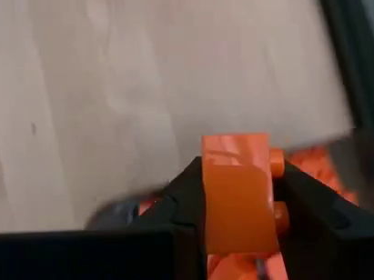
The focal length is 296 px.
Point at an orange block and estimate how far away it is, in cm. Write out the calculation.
Pixel: (235, 158)
Edges: (237, 134), (242, 253)
Apparent span = sqrt((242 - 237)^2 + (253 - 134)^2) = 119 px
Actual span: about 3.1 cm
Distance = focal length * actual span / apparent span = 296 * 3.1 / 119 = 7.7 cm
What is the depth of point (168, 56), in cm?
25.4
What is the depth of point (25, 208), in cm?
23.1
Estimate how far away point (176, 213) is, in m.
0.063
